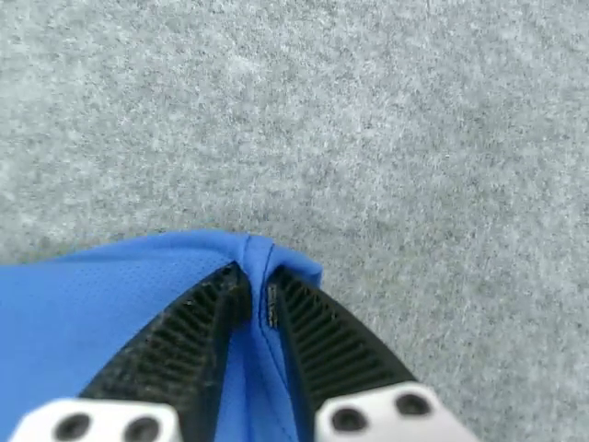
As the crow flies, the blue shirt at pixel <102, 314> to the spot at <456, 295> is 12.8 centimeters.
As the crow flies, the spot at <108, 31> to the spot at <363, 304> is 14.1 centimeters.
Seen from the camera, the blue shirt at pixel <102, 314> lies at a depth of 13.1 centimeters.
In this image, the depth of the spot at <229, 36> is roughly 16.5 centimeters.
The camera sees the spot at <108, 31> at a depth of 16.0 centimeters.
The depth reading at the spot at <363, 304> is 15.7 centimeters.
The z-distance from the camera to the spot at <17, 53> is 15.6 centimeters.
